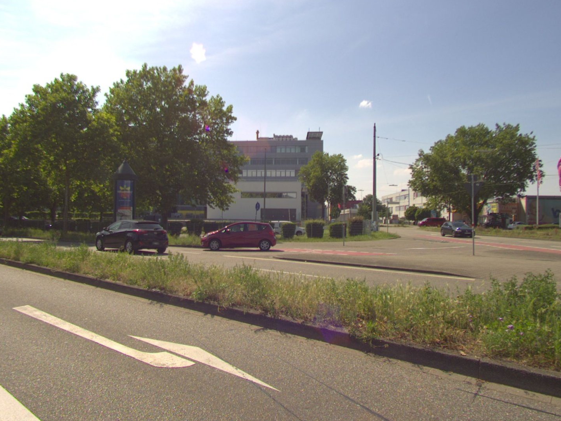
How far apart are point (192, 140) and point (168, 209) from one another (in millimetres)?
6170

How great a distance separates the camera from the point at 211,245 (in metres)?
20.0

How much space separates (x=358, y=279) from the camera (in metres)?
10.2

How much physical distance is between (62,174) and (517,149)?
83248 mm

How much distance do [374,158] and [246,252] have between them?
70.6ft

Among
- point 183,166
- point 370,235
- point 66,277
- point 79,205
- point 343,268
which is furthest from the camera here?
point 79,205

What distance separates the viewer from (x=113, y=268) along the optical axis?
8.30m

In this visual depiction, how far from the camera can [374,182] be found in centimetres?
3741

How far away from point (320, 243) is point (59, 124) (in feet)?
68.6

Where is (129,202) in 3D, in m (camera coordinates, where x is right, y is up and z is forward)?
(-10.05, 0.53, 25.09)

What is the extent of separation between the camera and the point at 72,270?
8673 millimetres

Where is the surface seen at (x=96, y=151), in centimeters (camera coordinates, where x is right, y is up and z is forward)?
(-1484, 463, 3029)

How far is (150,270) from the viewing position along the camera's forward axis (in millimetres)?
6674

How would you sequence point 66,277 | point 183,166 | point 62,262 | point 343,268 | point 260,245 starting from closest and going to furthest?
1. point 66,277
2. point 62,262
3. point 343,268
4. point 260,245
5. point 183,166

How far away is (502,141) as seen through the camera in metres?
80.0

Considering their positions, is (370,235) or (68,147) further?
(370,235)

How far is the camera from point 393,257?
18.1 metres

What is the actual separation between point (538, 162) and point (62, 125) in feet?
237

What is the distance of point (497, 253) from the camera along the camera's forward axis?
2072 centimetres

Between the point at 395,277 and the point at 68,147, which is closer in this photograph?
the point at 395,277

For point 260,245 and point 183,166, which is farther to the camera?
point 183,166

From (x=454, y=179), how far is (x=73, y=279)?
85.0m

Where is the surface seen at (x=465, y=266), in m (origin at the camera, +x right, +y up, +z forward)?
(6.25, -1.84, 14.00)
